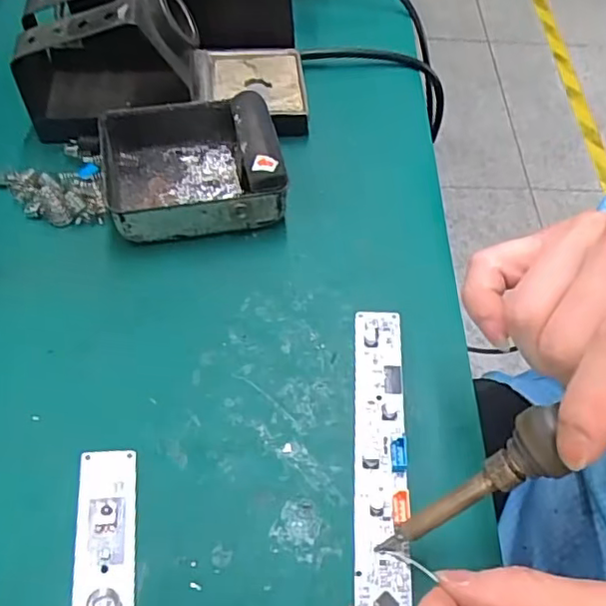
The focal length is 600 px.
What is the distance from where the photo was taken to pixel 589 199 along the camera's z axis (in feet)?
4.573

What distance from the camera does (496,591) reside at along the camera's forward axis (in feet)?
0.637

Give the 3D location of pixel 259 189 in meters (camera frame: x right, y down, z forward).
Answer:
(-0.022, -0.058, 0.311)

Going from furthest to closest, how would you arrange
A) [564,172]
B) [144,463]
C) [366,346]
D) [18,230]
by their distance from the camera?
[564,172] → [18,230] → [366,346] → [144,463]

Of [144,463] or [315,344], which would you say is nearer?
[144,463]

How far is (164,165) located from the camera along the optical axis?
35.9 cm

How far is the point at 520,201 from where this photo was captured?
139.0cm

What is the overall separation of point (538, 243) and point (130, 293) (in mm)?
196

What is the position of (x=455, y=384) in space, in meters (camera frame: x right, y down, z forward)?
(0.073, 0.039, 0.283)

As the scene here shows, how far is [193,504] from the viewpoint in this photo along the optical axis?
24.5 centimetres

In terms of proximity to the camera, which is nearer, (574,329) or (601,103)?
(574,329)

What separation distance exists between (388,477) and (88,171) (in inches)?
9.29

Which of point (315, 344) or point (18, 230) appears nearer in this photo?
point (315, 344)

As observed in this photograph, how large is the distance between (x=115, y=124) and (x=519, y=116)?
1.461m

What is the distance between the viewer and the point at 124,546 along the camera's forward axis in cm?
23.0

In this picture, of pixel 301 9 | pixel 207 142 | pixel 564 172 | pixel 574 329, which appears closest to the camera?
pixel 574 329

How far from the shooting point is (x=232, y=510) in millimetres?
246

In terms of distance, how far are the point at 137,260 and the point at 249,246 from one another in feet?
0.193

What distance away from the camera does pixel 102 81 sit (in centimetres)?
40.2

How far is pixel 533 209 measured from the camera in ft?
4.492

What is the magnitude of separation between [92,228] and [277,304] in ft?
0.364

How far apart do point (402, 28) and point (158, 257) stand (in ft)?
0.917

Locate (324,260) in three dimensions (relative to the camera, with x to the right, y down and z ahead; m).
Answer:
(0.012, -0.023, 0.324)
